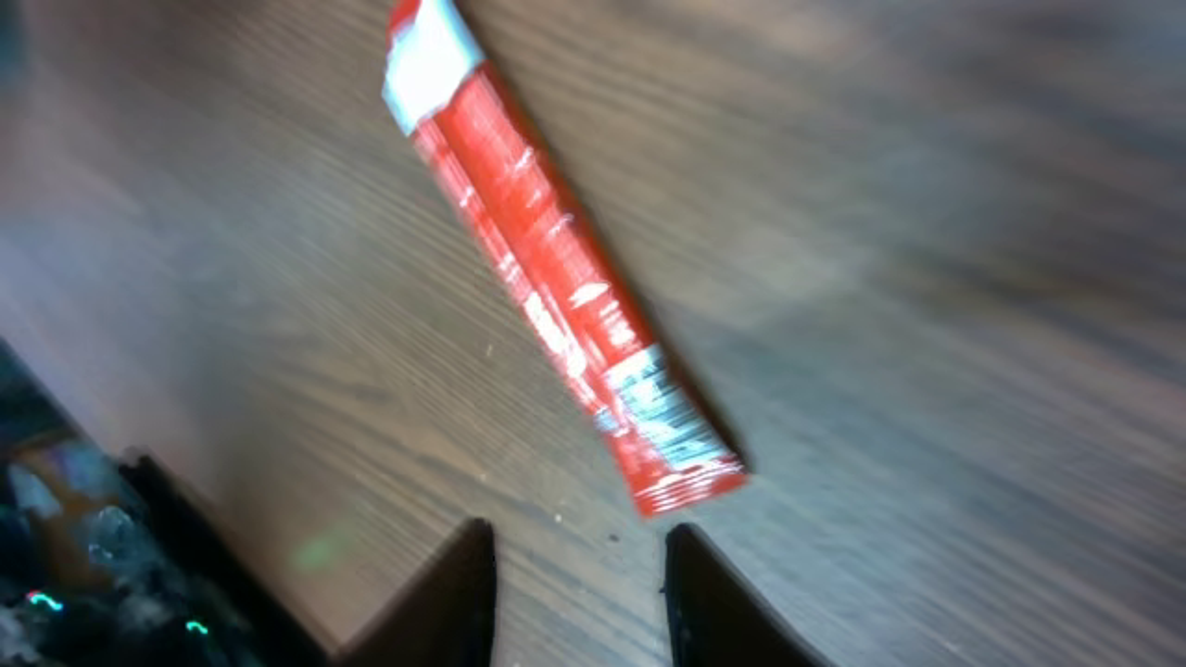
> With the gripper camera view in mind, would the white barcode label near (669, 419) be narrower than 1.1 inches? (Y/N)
Y
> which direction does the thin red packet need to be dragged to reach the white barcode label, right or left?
Right
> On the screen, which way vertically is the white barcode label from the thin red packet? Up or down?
Down
